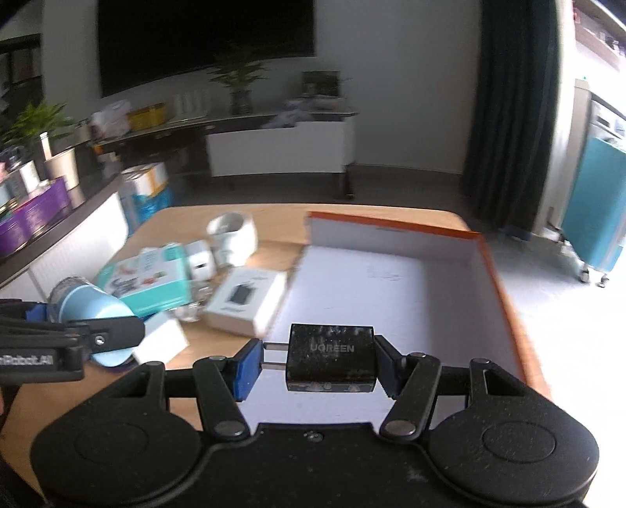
If you measured straight from the small white box near (245,303) to the teal carton near (149,281) with a ruler, what would you get in inches?
3.7 inches
If you measured straight from the black charger near (331,362) to the white charger near (160,344) with a ruler, what would you get in inches?
7.1 inches
If you measured straight from the orange-rimmed tray near (391,281) to the white cup near (233,238) with a ruler, what would you get in inches?
7.4 inches
If you measured straight from the point at (101,245) to the point at (516,118) with a ruler, what would you get in inches?
59.6 inches
If you measured straight from the point at (179,257) to the point at (452,130) with a ruler, what would you get in inches?
65.0 inches
If you measured straight from the point at (502,127) to the point at (189,190) with a ruler, what would you get in inches?
65.8 inches
